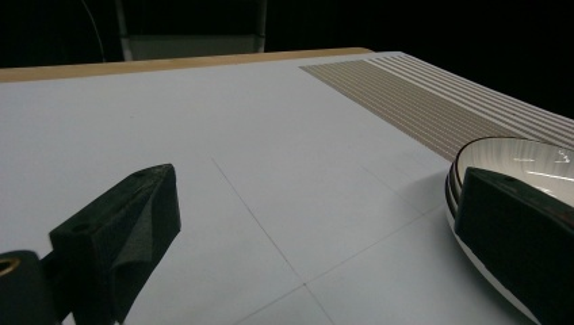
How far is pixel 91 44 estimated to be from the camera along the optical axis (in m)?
1.373

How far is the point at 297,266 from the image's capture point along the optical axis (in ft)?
0.599

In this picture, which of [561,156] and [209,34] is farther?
[209,34]

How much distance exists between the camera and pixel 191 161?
250 millimetres

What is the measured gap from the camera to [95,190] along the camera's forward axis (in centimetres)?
20.8

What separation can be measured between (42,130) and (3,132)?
27mm

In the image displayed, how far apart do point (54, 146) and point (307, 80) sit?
1.028 feet

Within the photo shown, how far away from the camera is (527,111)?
44.4 centimetres

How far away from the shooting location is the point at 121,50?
1.444 metres

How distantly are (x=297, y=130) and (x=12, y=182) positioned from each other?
0.236 metres

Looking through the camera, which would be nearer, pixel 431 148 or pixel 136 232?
pixel 136 232

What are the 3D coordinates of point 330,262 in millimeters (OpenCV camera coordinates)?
(28, 64, 188)

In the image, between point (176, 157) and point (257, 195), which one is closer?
point (257, 195)

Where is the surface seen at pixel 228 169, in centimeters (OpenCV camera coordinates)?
(-5.0, 0.6, 24.8)

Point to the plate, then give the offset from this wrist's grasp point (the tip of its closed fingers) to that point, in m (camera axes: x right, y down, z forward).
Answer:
[515, 156], offset (0.193, -0.013, 0.145)

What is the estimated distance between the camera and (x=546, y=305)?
0.064 m

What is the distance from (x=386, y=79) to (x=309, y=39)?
1.153 metres

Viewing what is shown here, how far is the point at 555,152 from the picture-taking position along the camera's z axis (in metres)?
0.251
